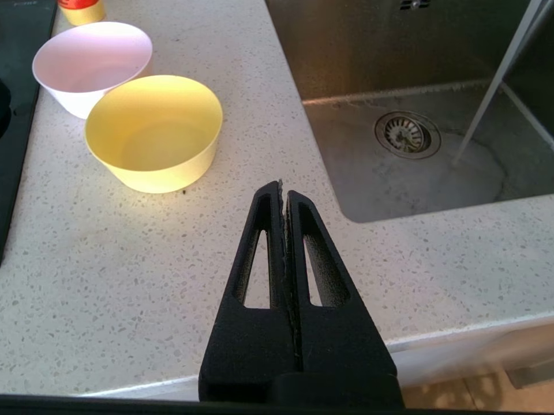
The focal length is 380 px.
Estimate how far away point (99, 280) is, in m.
0.305
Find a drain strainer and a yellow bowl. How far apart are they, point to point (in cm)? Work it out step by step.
Drain strainer: at (408, 136), depth ≈ 64.9 cm
Yellow bowl: at (154, 121), depth ≈ 38.3 cm
Gap across the image ≈ 37.6 cm
Depth gap = 64.9 - 38.3 = 26.6 cm
Distance = √(gap across the image² + depth gap²) = √(37.6² + 26.6²) = 46.1 cm
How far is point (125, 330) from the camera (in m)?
0.282
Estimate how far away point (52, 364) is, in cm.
27.1
